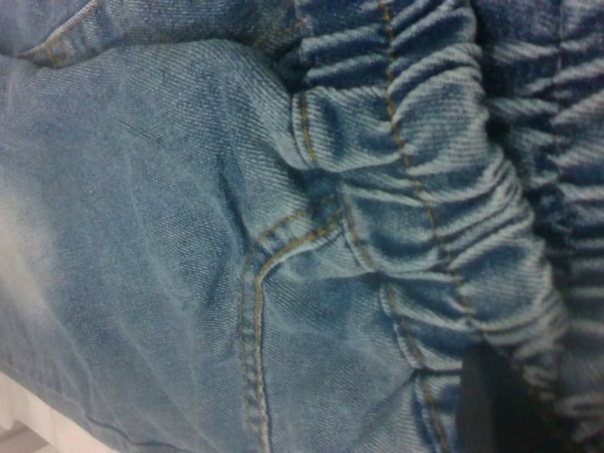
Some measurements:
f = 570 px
[request] Between the ruched waistband @ 424,189 and the surface at 260,235, which is further from where the shot was taken?
[reply] The surface at 260,235
[request] Which of these is closer to the viewer: the surface at 489,139 or the surface at 305,283?
[reply] The surface at 489,139
[request] Find the distance between the surface at 581,279 and the camera.
[reply] 10.3 cm
